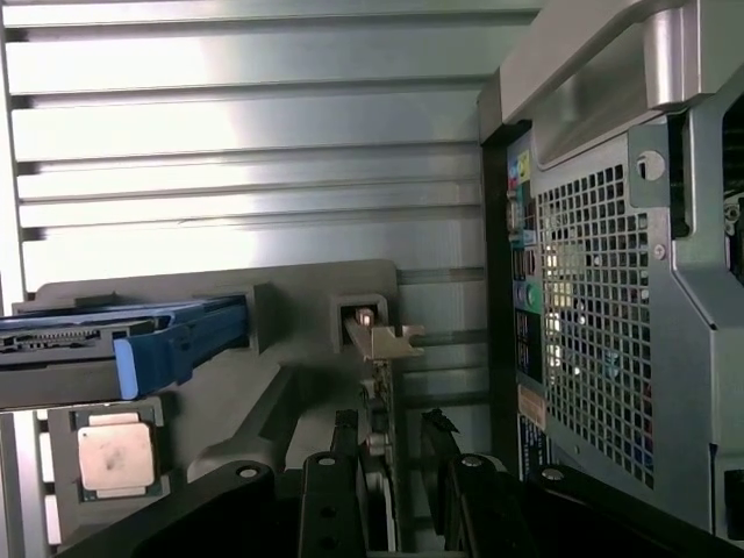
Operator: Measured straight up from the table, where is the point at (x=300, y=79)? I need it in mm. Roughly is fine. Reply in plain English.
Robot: Its height is 0mm.
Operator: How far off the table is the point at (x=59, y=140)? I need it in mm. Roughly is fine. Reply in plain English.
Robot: Its height is 0mm.
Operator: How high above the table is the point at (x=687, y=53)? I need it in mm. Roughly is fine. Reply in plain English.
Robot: It's 161mm up.
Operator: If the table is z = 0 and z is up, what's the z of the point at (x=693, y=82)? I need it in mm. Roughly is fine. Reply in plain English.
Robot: Its height is 161mm.
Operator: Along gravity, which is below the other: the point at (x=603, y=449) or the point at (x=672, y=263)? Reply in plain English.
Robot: The point at (x=603, y=449) is lower.
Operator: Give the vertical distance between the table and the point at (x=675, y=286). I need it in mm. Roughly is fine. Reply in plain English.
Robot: It's 152mm up.
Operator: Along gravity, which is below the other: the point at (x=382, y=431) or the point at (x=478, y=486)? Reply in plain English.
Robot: It's the point at (x=382, y=431).
